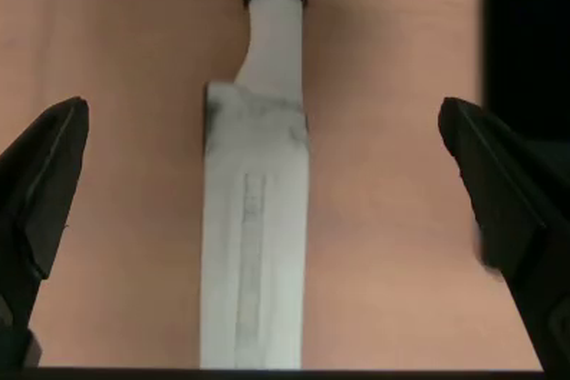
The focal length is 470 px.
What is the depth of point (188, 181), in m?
0.218
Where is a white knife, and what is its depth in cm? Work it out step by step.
Location: (254, 215)
Opposite edges: (205, 115), (304, 117)
Apparent size = sqrt((304 - 205)**2 + (117 - 115)**2) = 99 px
Actual size ~ 4.4 cm
Distance = focal length * actual size / apparent size = 470 * 4.4 / 99 = 20.9 cm
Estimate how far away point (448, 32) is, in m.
0.229
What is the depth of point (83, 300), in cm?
21.1
